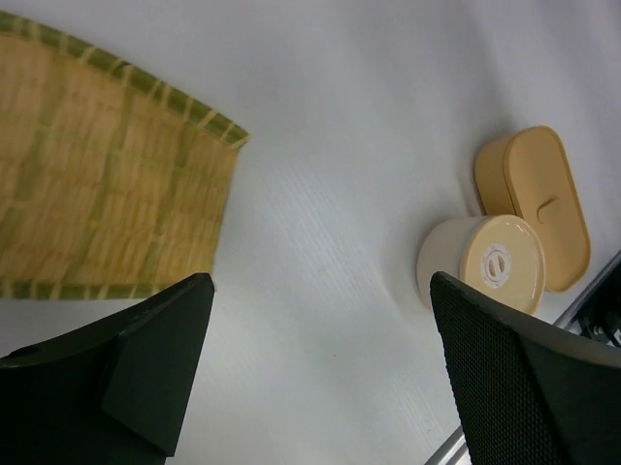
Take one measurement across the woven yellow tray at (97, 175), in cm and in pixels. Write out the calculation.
Physical size ≈ 15.9 cm
Edges: (124, 61), (124, 297)
Size in the image = 297 - 61 = 236 px
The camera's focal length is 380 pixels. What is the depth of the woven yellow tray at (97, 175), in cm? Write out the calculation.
Distance from the camera = focal length × physical size / size in the image = 380 × 15.9 / 236 = 25.6 cm
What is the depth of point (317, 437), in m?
0.352
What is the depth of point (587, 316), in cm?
53.1
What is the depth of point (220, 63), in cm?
31.2
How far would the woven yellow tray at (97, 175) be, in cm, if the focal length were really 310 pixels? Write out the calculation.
Distance from the camera = focal length × physical size / size in the image = 310 × 15.9 / 236 = 20.9 cm
